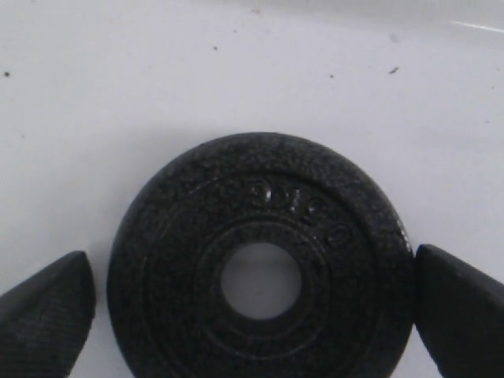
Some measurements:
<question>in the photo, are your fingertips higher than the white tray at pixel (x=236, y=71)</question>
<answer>no</answer>
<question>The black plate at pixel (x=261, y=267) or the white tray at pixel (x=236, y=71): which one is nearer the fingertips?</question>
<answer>the black plate</answer>
